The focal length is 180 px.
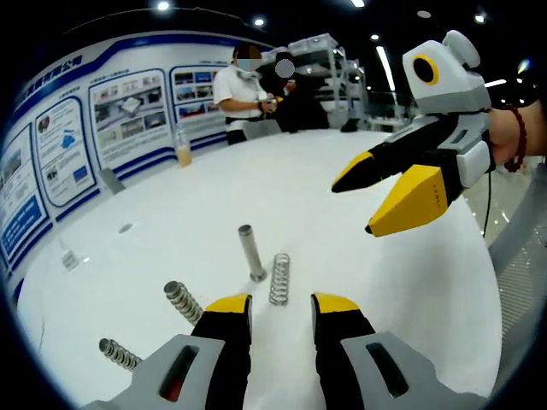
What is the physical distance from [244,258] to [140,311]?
0.455ft

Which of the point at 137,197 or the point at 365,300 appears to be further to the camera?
the point at 137,197

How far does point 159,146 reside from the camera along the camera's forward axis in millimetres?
1668

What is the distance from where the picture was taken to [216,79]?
1.13 m

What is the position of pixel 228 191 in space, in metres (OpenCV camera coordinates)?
(-0.108, -0.038, 0.385)

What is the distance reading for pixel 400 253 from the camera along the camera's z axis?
162mm

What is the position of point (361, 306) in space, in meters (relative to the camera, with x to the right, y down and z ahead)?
(0.069, 0.080, 0.122)

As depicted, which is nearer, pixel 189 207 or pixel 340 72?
pixel 189 207

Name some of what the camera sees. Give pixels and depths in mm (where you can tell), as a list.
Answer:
- bare pin (249, 251): 148 mm
- spring (279, 277): 160 mm
- outer sprung pin (118, 352)

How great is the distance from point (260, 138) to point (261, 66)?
173.6 centimetres

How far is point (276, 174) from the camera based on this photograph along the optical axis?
1.460ft

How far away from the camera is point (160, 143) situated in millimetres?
1661

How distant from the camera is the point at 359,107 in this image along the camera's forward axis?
2789mm

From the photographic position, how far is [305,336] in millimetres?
109

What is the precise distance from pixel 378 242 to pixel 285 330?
0.464 ft

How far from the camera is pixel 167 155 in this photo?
5.843 ft

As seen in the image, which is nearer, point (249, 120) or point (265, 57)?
point (249, 120)

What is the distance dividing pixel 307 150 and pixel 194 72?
2184 millimetres
